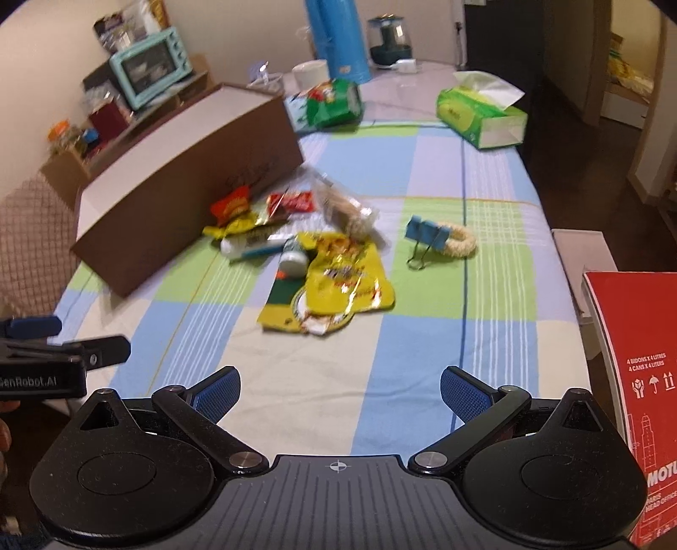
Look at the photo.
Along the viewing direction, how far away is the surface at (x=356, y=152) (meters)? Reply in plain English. 0.459 m.
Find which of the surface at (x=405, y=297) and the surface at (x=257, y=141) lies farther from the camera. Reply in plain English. The surface at (x=257, y=141), I'd say.
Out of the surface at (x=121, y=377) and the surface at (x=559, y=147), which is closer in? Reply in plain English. Should be the surface at (x=121, y=377).
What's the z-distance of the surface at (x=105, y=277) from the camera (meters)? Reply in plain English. 0.339 m, roughly.
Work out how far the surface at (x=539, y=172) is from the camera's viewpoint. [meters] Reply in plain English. That's 1.430 m.
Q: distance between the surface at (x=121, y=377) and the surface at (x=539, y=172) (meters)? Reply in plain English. It's about 1.959 m.
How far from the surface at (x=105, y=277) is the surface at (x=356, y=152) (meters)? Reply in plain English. Close to 0.412 m.
